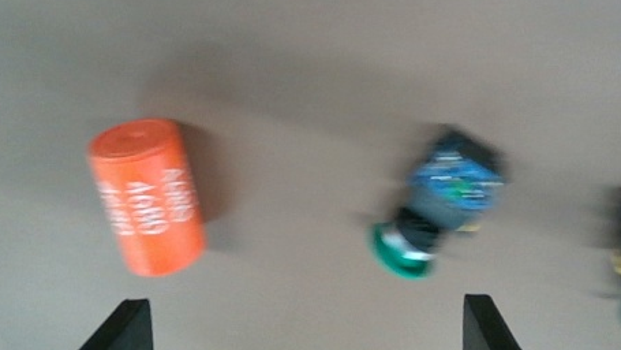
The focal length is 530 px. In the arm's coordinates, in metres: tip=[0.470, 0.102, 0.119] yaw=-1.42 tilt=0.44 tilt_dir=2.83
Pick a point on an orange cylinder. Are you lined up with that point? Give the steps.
Orange cylinder: at (138, 160)
Where the gripper would land: (374, 114)
Offset right in the picture ≈ -0.118 m
Offset up in the picture ≈ -0.017 m
Picture right, in the arm's axes = (cos(yaw), sin(yaw)) = (cos(-1.42), sin(-1.42)) = (0.150, -0.989)
Picture up, in the arm's axes = (-sin(yaw), cos(yaw)) = (0.989, 0.150)
Move = offset right × picture right + offset up × picture up = -0.118 × (0.150, -0.989) + (-0.017) × (0.989, 0.150) = (-0.035, 0.114) m
New position = tip + move = (0.470, 0.102) + (-0.035, 0.114) = (0.435, 0.216) m
Distance to move = √((-0.035)² + 0.114²) = 0.119 m
Lined up (within 0.02 m)? 0.119 ≥ 0.02, so no
